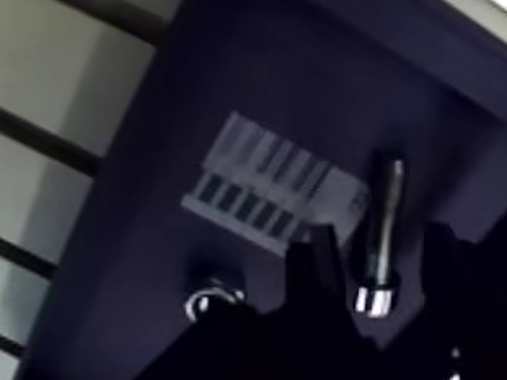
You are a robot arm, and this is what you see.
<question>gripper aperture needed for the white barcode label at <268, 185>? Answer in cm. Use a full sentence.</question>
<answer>The estimated width of the white barcode label at <268, 185> is 5.0 cm.</answer>
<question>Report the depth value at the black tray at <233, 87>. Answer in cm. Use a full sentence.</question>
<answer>Relative to the camera, the black tray at <233, 87> sits at a depth of 17.1 cm.</answer>
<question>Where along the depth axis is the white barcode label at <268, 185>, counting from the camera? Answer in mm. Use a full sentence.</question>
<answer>The white barcode label at <268, 185> has a depth from the camera of 185 mm.</answer>
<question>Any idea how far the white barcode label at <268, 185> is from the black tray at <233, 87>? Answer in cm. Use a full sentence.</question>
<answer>Measured in 3D, the distance from the white barcode label at <268, 185> to the black tray at <233, 87> is 3.2 cm.</answer>
